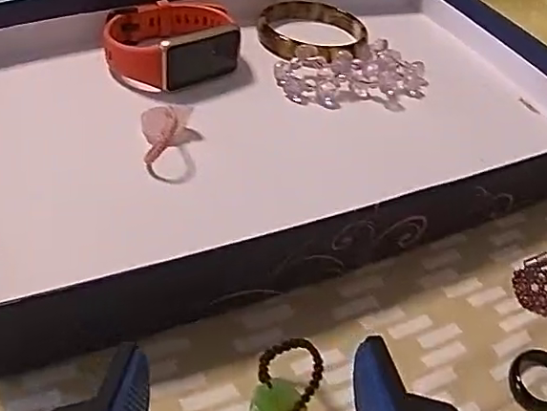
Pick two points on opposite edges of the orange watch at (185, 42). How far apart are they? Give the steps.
Actual size ~ 6.3 cm
Edge pixels: (105, 59), (240, 31)
Size in pixels = sqrt((240 - 105)**2 + (59 - 31)**2) = 138 px
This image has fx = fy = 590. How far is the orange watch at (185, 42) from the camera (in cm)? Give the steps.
Depth = focal length * actual size / size in pixels = 590 * 6.3 / 138 = 26.9 cm
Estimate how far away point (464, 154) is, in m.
0.253
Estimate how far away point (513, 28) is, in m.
0.304
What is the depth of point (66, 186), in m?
0.212
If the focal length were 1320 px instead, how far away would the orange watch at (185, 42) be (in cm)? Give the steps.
Depth = focal length * actual size / size in pixels = 1320 * 6.3 / 138 = 60.3 cm
